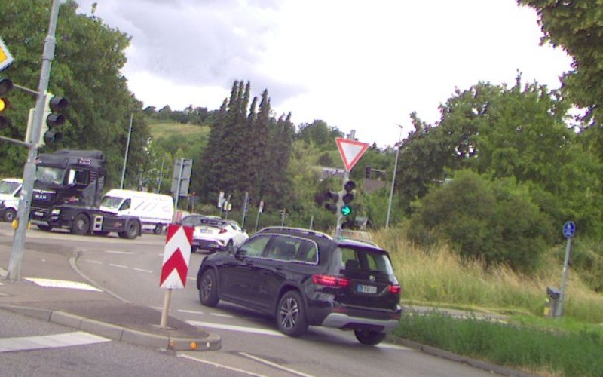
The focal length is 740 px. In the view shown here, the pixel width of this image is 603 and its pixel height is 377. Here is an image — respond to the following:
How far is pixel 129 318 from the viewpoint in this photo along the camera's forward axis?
30.5 ft

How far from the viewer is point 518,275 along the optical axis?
28.0 meters

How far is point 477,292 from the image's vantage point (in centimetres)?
2373

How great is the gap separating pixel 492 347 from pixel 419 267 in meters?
10.7

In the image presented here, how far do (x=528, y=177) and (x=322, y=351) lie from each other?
89.4ft

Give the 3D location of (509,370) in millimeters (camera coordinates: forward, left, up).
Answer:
(11848, -3182, -2731)

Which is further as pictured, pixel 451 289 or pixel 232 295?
pixel 451 289

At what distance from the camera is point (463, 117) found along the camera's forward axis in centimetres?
4573

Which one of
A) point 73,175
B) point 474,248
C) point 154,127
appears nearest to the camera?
point 474,248

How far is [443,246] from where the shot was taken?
1026 inches

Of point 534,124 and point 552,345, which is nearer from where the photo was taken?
point 552,345

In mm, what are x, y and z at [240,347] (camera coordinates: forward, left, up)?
(9334, 786, -1942)

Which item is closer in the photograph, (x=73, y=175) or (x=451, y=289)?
(x=451, y=289)

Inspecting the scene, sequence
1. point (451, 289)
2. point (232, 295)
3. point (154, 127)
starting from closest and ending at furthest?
point (232, 295)
point (451, 289)
point (154, 127)

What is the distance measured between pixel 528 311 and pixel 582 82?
11015 mm

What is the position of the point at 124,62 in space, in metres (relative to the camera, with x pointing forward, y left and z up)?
(63.65, 15.45, 10.47)

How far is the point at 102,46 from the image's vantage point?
192 ft

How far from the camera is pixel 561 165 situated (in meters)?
36.8

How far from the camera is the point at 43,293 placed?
11.2 m

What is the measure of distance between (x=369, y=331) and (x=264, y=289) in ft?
6.62

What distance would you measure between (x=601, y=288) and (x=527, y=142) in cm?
1182

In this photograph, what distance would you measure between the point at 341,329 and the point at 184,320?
2390 mm

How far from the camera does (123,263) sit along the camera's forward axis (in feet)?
68.0
